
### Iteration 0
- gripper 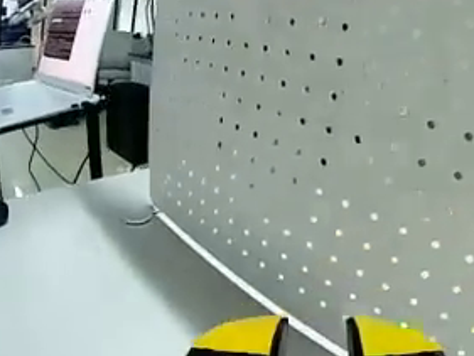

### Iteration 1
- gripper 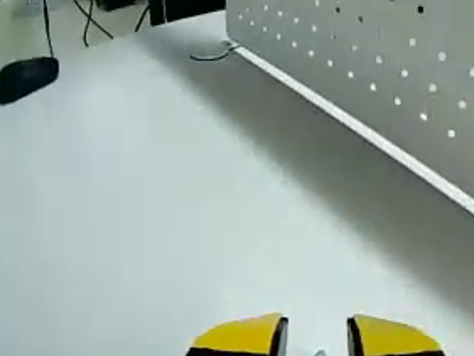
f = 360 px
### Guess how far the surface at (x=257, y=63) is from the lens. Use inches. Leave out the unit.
16.0

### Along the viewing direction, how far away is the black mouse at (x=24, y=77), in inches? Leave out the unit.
14.9

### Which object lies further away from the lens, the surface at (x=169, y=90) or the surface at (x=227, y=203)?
surface at (x=169, y=90)

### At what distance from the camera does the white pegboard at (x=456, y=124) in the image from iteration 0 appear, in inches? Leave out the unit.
7.2

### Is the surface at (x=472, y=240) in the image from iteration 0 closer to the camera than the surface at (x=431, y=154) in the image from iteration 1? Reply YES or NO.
YES

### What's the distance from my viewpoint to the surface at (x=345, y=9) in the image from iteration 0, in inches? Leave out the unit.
8.8

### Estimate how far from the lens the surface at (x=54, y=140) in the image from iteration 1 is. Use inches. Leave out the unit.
12.3

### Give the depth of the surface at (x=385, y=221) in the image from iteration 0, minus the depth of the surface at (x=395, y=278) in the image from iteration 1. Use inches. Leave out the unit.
1.5

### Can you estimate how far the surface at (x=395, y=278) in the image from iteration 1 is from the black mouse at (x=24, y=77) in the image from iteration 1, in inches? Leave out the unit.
17.7

